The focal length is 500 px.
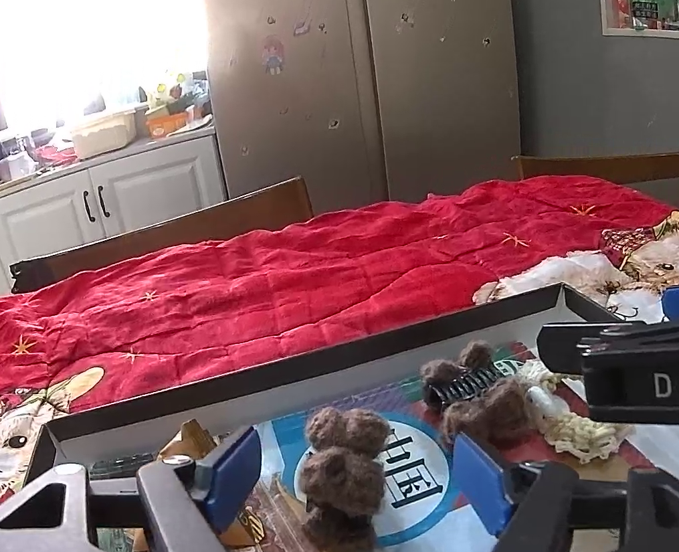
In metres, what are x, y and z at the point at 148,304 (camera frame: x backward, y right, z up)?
(-0.420, -0.170, -0.023)

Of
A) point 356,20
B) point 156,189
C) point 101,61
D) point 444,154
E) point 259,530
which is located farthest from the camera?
point 101,61

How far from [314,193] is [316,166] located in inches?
2.92

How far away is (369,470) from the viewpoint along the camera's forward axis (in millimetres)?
166

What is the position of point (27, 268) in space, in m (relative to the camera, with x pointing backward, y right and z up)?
(-0.618, -0.451, 0.019)

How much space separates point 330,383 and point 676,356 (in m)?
0.188

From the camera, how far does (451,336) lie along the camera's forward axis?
28.0 cm

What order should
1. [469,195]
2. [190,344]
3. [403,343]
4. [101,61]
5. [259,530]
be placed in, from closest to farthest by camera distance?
[259,530] → [403,343] → [190,344] → [469,195] → [101,61]

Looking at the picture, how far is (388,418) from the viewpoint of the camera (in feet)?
0.822

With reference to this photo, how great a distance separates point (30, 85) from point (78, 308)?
1.931m

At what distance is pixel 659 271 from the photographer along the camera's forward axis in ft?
1.180

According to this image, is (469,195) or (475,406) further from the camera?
(469,195)

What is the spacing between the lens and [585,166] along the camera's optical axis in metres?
0.722

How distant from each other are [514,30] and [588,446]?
61.63 inches

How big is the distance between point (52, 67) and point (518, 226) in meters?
2.105

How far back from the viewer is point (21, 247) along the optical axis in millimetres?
1548

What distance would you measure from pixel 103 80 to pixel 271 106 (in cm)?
103.7

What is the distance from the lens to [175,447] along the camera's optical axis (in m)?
0.187

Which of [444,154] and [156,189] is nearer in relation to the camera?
[444,154]

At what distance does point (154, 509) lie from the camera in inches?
3.07

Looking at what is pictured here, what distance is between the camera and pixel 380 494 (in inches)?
6.40

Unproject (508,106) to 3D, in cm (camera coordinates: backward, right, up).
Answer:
(-143.0, 51.9, 53.6)

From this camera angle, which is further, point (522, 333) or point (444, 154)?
point (444, 154)
